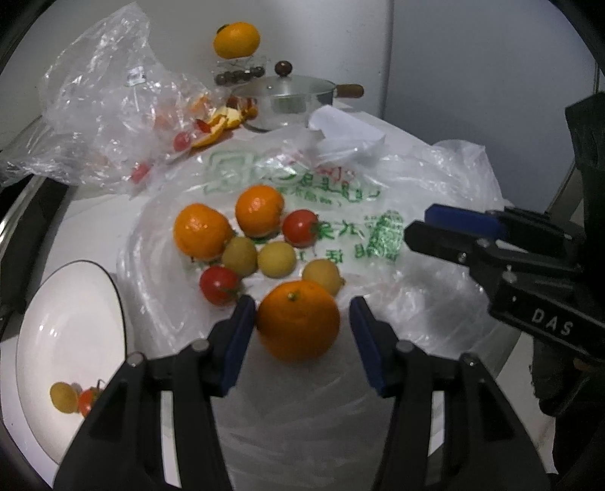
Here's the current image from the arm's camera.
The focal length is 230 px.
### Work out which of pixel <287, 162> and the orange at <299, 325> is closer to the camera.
The orange at <299, 325>

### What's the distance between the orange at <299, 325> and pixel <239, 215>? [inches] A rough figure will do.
4 in

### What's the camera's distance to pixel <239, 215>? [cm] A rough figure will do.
16 cm

